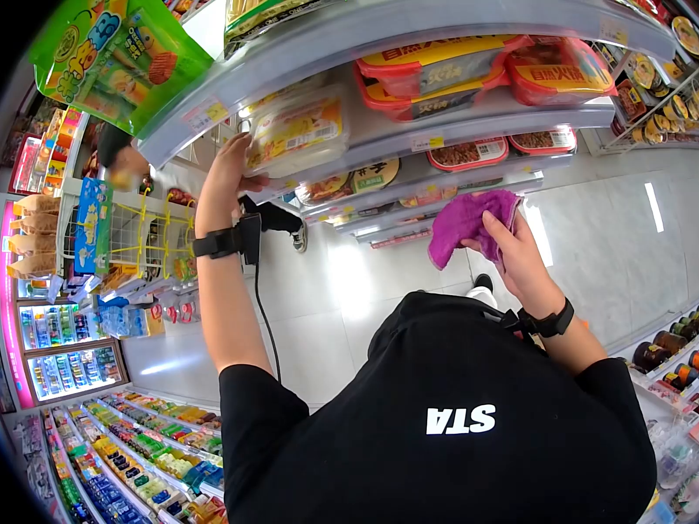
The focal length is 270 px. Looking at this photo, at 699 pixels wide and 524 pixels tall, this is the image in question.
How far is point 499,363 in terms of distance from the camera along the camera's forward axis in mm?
237

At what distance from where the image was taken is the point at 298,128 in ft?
1.10

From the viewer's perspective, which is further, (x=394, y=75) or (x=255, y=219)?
(x=255, y=219)

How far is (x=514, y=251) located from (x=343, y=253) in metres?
1.39

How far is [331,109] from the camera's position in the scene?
0.32 m

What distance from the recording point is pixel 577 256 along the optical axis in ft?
3.42

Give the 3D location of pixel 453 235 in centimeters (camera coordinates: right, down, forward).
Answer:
(13.9, -3.6, 34.1)

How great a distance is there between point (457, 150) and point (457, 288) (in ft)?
3.17

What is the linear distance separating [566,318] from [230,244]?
0.47 metres

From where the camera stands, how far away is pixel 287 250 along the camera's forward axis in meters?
1.56

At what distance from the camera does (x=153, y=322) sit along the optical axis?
74.41 inches

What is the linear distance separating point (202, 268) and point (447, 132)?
0.40 metres

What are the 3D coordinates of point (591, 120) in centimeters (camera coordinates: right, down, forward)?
(41.6, -25.7, 27.4)

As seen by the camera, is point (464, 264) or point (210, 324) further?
point (464, 264)

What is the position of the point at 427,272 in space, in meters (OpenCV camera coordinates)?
(0.396, 0.052, 1.320)

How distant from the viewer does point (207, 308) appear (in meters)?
0.33

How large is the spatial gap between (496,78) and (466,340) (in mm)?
336

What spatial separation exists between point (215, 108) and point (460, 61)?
25.0 centimetres

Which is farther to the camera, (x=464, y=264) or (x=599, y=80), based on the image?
(x=464, y=264)

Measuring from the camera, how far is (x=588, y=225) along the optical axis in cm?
101.9

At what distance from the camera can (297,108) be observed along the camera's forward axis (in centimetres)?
35.4
